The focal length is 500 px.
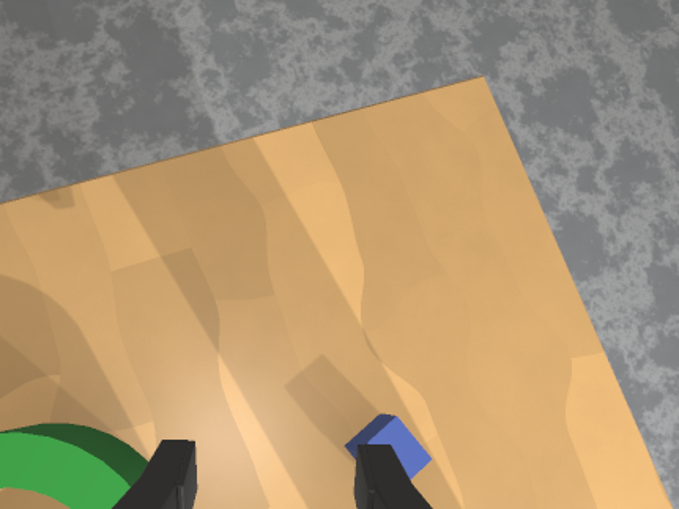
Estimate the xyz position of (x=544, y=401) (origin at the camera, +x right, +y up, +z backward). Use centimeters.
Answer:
(9.6, -7.0, -24.5)

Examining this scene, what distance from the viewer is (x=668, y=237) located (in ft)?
4.130

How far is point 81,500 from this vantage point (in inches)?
5.79

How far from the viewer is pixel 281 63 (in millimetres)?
1157

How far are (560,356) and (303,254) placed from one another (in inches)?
5.27

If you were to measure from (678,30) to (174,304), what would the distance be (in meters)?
1.628

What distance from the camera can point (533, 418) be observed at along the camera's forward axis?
0.792ft

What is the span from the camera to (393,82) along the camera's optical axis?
3.962ft

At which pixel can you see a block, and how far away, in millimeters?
(393,435), 202 millimeters

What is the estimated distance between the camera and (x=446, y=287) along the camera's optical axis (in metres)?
0.249

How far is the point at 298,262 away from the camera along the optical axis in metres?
0.236

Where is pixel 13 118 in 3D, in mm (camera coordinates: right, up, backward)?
(-683, 285, -984)

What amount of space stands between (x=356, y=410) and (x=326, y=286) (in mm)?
59

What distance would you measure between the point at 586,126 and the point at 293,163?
122.9 cm

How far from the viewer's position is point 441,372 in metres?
0.237
